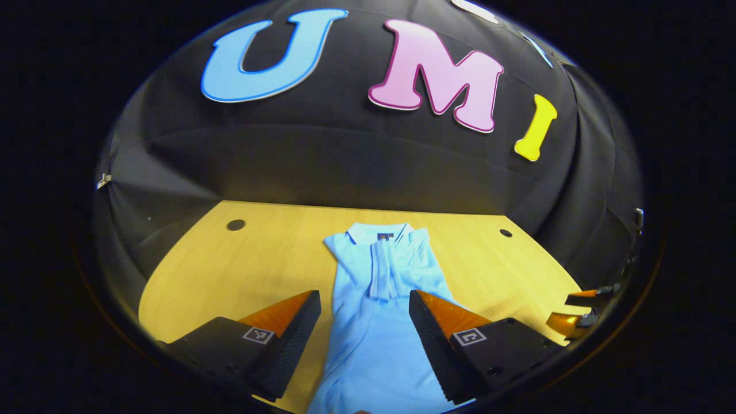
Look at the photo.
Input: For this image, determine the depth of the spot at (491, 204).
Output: 0.566 meters
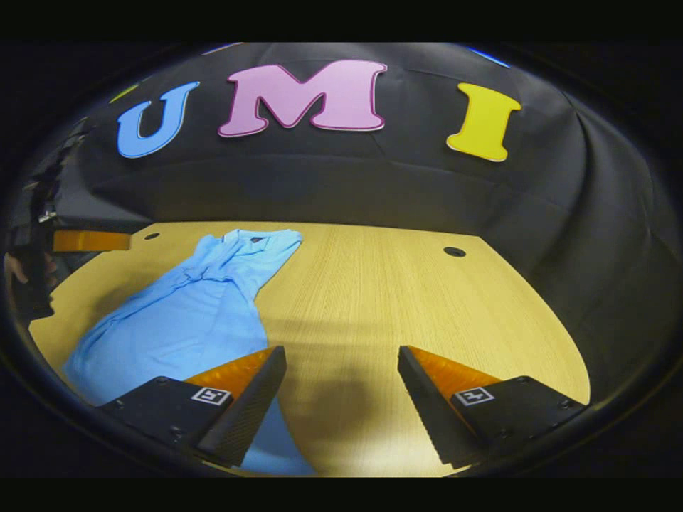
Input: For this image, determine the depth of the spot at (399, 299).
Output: 0.326 meters
